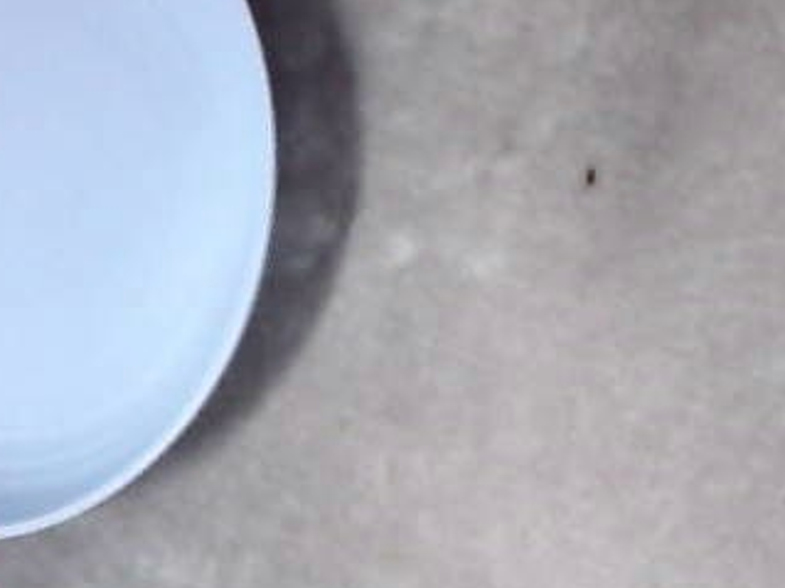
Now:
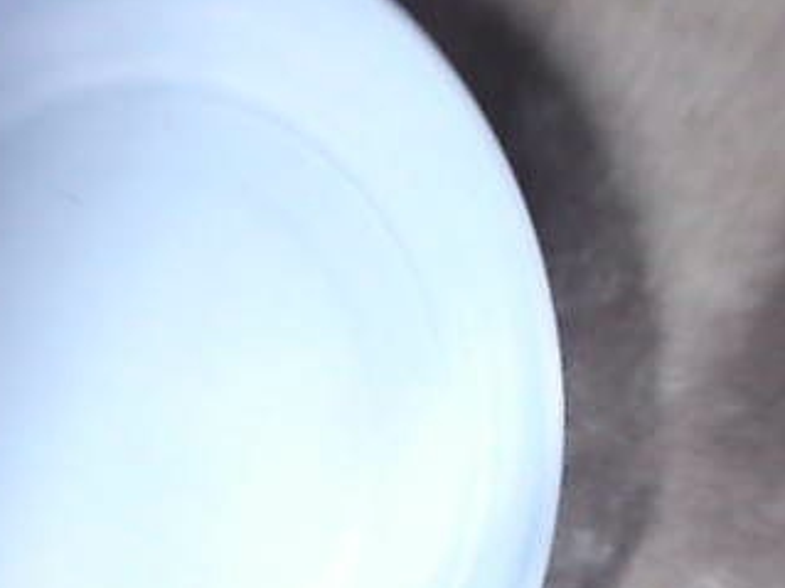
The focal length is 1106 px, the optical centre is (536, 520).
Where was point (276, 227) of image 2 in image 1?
[97, 32]
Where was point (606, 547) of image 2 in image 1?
[333, 224]
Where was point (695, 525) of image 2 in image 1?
[387, 199]
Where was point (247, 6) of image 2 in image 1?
out of view
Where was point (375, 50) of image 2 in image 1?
out of view
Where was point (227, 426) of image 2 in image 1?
[76, 177]
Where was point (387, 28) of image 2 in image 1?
out of view
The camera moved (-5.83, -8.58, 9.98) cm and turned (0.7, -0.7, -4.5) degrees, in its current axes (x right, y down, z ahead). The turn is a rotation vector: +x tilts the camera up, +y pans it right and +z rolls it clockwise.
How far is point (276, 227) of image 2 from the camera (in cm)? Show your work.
In image 1: (97, 32)
Lens distortion: small
Corrected for the turn = (97, 32) rotated by (-0.7, 0.7, 4.5) degrees = (154, 18)
Parallax in y = 18 − 227 = -209 px
Pixels from centre = 18 − 520 = -502 px
Depth = (focal length × move down − pixels from centre × move ahead) ÷ parallax = (1106 × (-8.58) − (-502) × 9.98) ÷ (-209) = (-9489.48 − (-5009.96)) ÷ (-209) = -4479.52 ÷ (-209) = 21.4 cm
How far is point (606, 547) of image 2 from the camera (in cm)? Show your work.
In image 1: (333, 224)
Lens distortion: small
Corrected for the turn = (333, 224) rotated by (-0.7, 0.7, 4.5) degrees = (371, 225)
Parallax in y = 225 − 547 = -322 px
Pixels from centre = 225 − 520 = -295 px
Depth = (focal length × move down − pixels from centre × move ahead) ÷ parallax = (1106 × (-8.58) − (-295) × 9.98) ÷ (-322) = (-9489.48 − (-2944.1)) ÷ (-322) = -6545.38 ÷ (-322) = 20.3 cm
